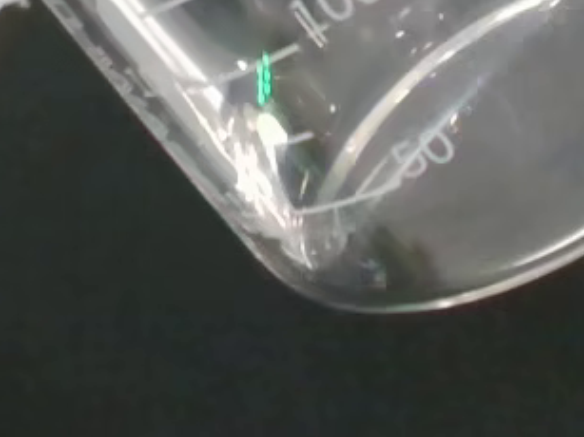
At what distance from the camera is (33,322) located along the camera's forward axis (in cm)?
23.9

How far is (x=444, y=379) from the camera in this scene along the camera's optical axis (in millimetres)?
281

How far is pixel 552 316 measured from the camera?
0.294 meters

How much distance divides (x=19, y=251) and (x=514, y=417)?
0.417 feet

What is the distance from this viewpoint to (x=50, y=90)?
242mm

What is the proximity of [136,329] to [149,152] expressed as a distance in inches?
1.51

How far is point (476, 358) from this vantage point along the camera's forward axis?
0.934 feet

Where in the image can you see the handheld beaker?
[421, 29]

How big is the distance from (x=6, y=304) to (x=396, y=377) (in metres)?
0.093

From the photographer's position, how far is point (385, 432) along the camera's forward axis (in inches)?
10.78

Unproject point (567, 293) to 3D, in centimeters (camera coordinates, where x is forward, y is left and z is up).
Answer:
(29.7, -6.7, -1.8)

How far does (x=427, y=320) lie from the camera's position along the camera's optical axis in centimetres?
28.0

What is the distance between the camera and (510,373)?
28.9 centimetres

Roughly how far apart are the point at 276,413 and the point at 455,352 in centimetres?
4.8

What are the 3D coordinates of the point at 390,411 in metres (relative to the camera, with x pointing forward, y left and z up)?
(0.275, -0.022, -0.045)
